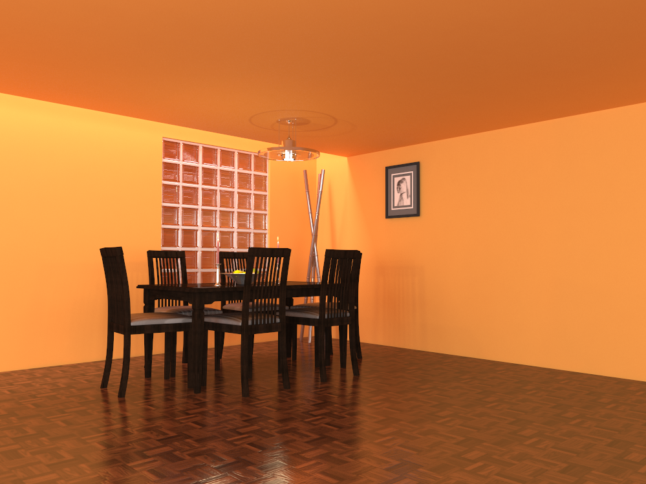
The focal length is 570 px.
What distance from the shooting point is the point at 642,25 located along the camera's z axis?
2.41 m

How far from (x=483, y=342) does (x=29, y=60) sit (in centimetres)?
346

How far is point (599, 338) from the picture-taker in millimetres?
3708

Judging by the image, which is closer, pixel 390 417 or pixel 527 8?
pixel 527 8

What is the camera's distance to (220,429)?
246 cm

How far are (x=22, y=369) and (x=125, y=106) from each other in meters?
1.87

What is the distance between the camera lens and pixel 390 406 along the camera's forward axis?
9.38 feet

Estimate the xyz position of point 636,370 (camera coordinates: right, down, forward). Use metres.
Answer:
(1.93, 0.79, 3.54)

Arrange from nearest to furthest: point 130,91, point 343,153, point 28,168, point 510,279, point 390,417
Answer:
1. point 390,417
2. point 130,91
3. point 28,168
4. point 510,279
5. point 343,153

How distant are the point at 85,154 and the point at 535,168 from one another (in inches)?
127

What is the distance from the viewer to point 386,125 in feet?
13.7

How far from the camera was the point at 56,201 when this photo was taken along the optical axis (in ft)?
13.1

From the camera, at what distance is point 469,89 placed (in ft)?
10.8

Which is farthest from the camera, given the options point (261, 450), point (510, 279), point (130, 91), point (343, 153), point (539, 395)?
point (343, 153)

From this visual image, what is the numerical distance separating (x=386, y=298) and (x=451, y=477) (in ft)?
10.2

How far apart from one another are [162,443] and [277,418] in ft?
1.86

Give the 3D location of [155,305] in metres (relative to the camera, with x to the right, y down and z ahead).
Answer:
(-1.31, 0.50, 4.48)

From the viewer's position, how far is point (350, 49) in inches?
106

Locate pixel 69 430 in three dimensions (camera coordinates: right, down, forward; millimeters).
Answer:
(-1080, 802, 2436)

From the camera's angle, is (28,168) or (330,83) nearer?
(330,83)

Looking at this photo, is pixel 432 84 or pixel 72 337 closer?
pixel 432 84

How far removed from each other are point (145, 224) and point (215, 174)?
0.79m

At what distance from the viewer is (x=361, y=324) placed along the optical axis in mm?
5205
